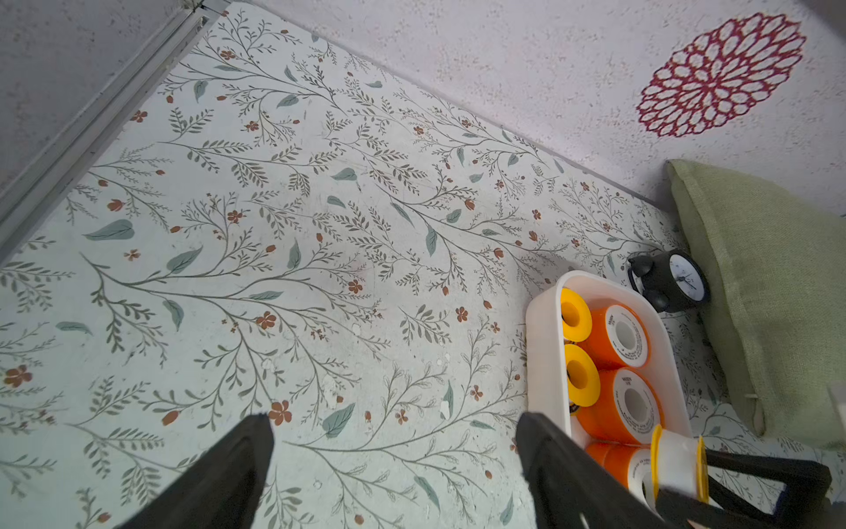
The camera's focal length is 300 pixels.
* **fingertip plane to the orange spool seen at <615, 344>:** 7.6 inches.
* **fingertip plane to the yellow sealing tape spool seen at <577, 322>:** 8.1 inches.
* **the orange spool seen at <615, 344> left/right of gripper:** Right.
* **hand lateral shift for the yellow sealing tape spool seen at <577, 322>:** 7.8 inches to the right.
